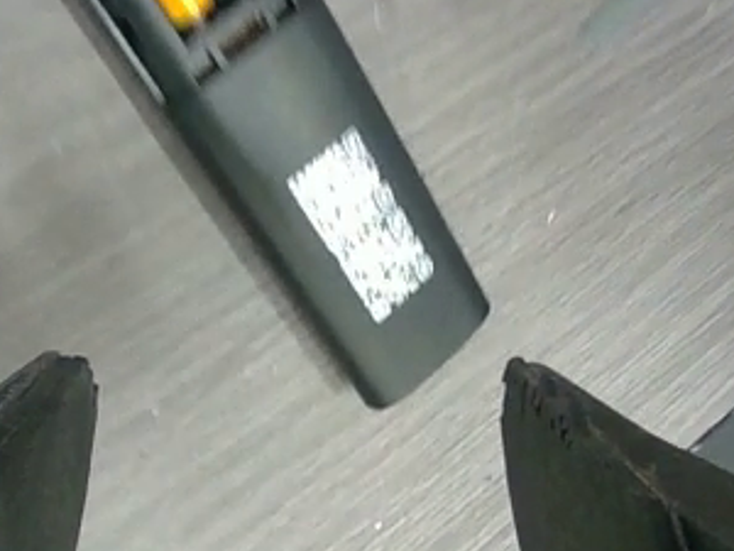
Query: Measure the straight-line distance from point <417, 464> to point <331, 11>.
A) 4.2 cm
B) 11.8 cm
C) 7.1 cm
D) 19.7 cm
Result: B
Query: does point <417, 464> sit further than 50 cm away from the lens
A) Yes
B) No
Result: B
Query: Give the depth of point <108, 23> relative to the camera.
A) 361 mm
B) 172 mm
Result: B
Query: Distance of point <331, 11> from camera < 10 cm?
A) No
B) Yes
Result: A
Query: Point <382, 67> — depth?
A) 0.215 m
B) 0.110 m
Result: A
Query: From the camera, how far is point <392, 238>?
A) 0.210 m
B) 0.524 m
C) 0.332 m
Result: A
